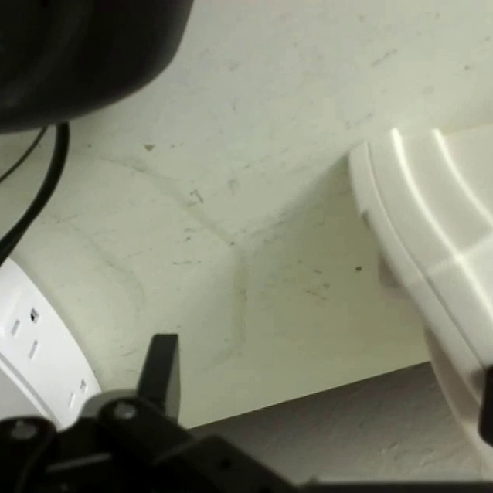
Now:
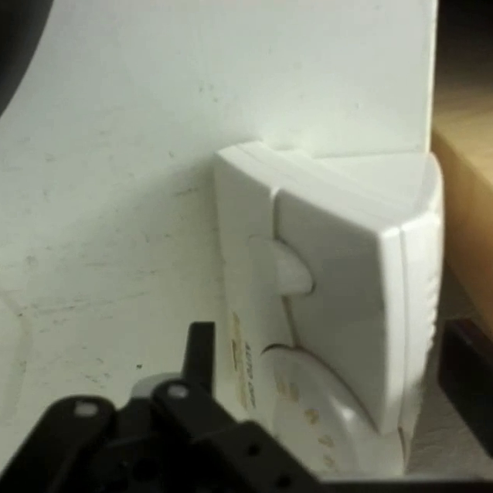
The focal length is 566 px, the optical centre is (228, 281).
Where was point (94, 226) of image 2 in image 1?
[289, 127]
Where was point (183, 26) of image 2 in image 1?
out of view
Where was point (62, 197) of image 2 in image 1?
[252, 106]
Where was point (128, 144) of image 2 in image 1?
[311, 23]
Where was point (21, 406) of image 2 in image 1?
[248, 333]
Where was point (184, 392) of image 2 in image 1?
on the gripper
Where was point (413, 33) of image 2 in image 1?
out of view
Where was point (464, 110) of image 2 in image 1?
out of view
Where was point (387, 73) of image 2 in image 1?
out of view
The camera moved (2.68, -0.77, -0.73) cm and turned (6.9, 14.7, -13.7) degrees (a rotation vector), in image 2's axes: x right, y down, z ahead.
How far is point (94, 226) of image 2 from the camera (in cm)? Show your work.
Match in image 1: (289, 127)
Lens distortion: small
Without the rotation = (289, 127) rotated by (-6.9, -14.7, 13.7) degrees = (170, 199)
Shift in x = 170 - 94 = 76 px
Pixels from centre = 170 - 228 = -58 px
Depth = (focal length × move right - pixels from centre × move ahead) / shift = (566 × 2.68 - (-58) × (-0.73)) / 76 = (1516.88 - 42.34) / 76 = 1474.54 / 76 = 19.4 cm
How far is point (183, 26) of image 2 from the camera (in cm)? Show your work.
Match in image 1: out of view, so can't triangulate
Depth ≈ 15.7 cm
